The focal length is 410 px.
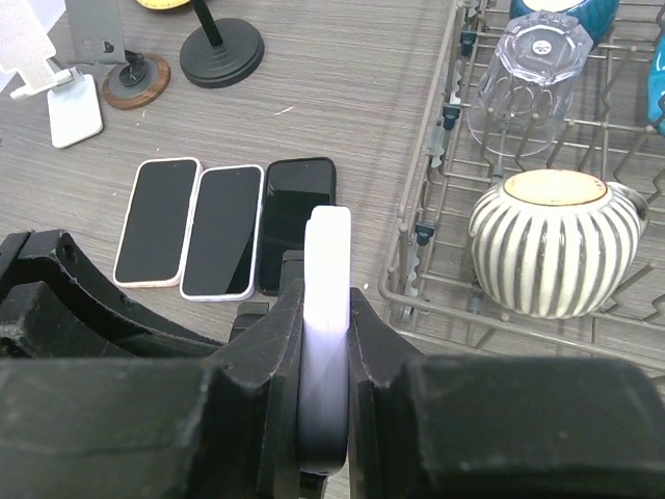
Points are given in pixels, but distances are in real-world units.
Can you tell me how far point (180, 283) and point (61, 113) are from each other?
1.027ft

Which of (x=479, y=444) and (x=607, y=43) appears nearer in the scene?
(x=479, y=444)

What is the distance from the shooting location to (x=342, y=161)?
43.8 cm

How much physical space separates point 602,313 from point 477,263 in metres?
0.11

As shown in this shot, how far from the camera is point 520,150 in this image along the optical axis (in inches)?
14.01

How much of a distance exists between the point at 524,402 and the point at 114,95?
2.002ft

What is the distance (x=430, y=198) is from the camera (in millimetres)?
405

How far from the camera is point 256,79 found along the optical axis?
50.6cm

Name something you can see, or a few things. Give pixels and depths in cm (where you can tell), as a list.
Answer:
- glass [530,78]
- striped mug [551,244]: 23.0 cm
- phone [330,244]: 11.4 cm

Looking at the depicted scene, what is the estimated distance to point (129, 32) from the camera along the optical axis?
0.58 meters

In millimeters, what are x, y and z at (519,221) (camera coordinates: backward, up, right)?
(-242, 16, 111)

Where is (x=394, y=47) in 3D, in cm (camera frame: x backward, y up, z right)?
(-49.5, 24.7, 7.4)

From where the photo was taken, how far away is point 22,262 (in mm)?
143

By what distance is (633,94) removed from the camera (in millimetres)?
411

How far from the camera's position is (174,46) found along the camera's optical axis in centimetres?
55.4

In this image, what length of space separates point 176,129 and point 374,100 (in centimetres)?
24.1

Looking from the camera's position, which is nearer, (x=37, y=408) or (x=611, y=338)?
(x=37, y=408)

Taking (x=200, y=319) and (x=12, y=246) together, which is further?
(x=200, y=319)
